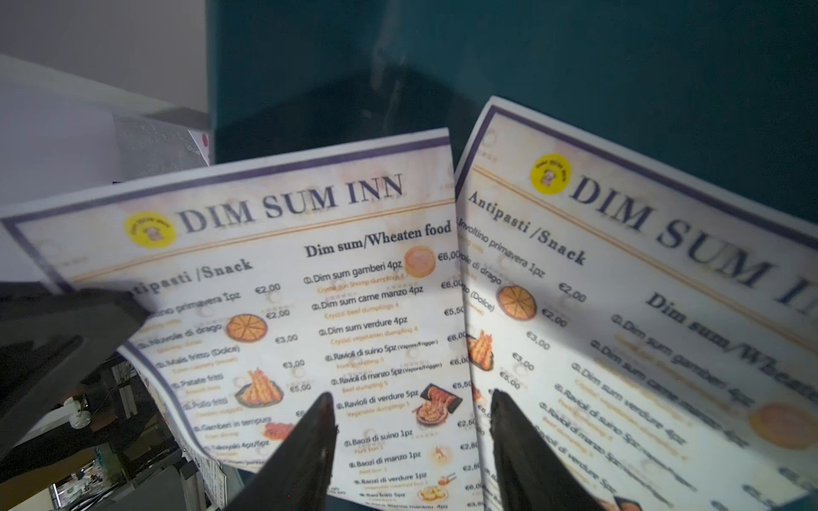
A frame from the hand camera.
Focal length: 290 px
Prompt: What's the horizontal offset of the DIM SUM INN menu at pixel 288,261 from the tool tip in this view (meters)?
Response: 0.05 m to the left

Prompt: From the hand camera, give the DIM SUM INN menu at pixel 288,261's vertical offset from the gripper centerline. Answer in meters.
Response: 0.03 m up

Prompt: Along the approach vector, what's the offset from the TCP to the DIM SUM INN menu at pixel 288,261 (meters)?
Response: approximately 0.03 m

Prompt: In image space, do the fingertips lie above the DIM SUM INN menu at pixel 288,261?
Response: no

